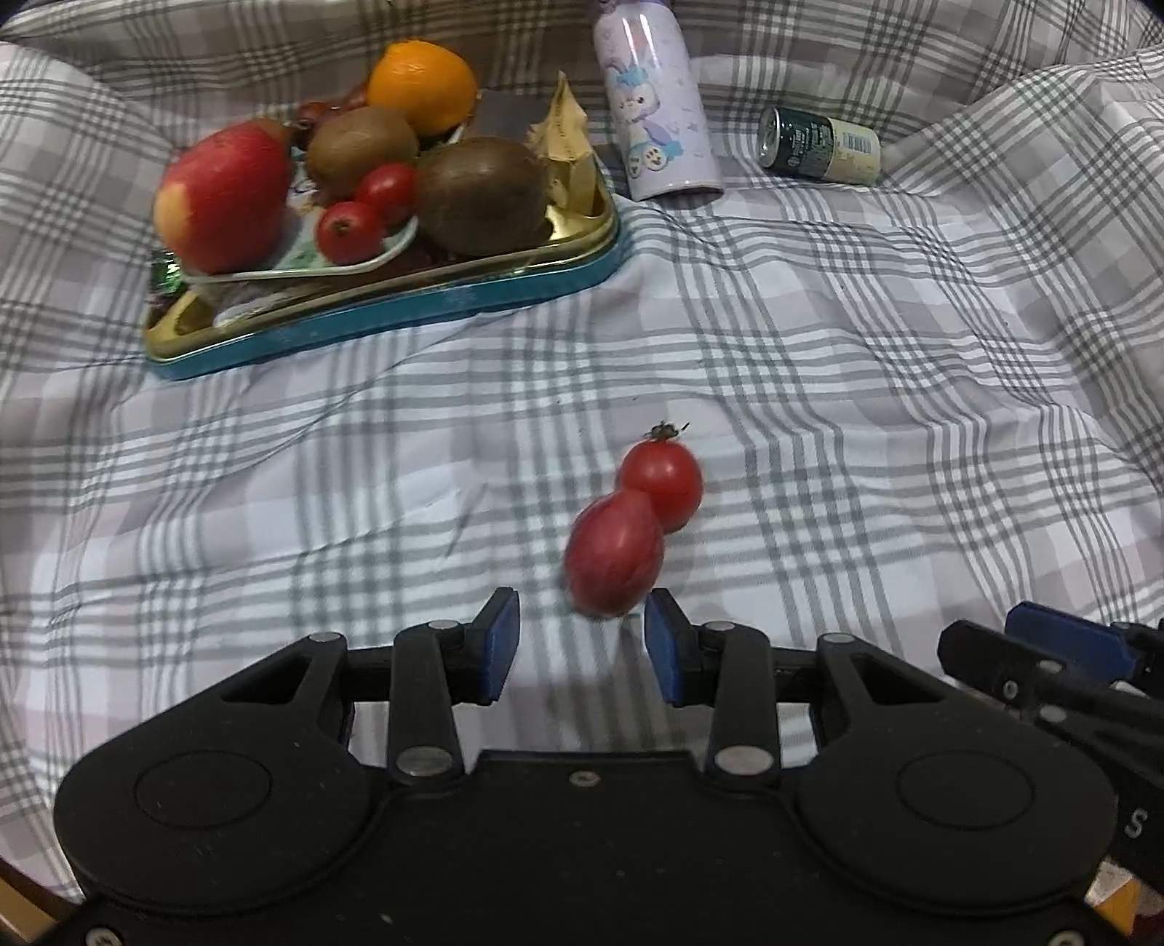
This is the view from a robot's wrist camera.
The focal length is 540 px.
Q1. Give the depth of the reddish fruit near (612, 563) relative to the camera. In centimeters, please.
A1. 18.2 centimeters

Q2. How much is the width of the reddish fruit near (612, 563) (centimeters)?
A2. 3.5 centimeters

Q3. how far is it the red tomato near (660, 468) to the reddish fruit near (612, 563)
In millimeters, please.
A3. 42 millimeters

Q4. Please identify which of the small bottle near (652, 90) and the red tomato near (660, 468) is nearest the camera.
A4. the red tomato

